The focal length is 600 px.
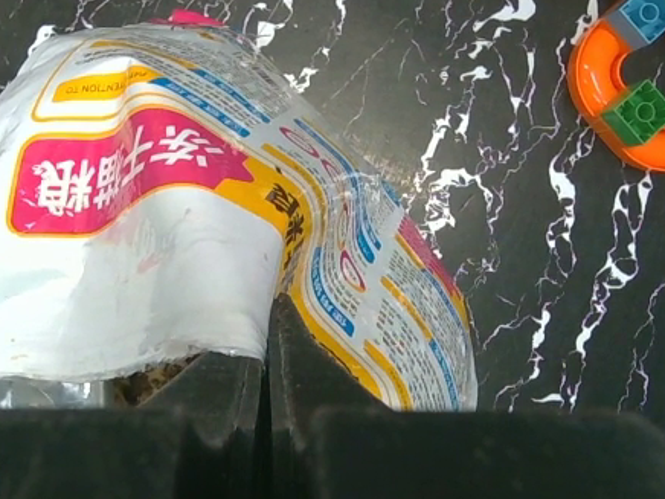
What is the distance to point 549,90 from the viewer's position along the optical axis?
0.452 m

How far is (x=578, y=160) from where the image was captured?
18.04 inches

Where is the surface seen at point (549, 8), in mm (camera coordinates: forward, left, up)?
(448, -159, 177)

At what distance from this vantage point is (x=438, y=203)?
44.7 cm

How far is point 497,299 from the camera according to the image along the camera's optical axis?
458 mm

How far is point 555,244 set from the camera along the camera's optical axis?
1.510 feet

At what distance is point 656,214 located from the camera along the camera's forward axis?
468 mm

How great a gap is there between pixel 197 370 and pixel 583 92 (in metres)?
0.424

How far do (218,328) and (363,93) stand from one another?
34.8cm

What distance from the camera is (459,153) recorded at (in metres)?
0.447

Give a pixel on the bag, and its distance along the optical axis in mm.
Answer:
[138,208], 145 mm

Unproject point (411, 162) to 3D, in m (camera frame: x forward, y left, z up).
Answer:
(0.443, -0.056, 0.064)

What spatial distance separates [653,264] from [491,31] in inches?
8.35

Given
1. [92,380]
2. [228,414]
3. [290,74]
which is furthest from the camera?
[290,74]

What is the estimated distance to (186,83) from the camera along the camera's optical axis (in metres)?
0.187

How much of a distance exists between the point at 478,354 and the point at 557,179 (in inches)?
5.61

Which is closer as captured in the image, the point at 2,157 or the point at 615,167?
the point at 2,157

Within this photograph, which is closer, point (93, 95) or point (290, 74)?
point (93, 95)
